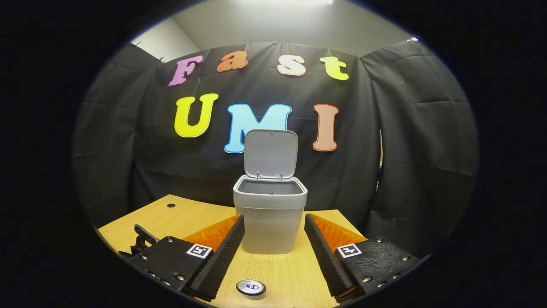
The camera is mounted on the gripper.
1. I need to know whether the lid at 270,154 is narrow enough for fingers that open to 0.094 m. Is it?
No.
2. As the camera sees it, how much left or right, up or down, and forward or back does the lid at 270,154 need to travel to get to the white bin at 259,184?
0.045 m left, 0.128 m down and 0.016 m forward.
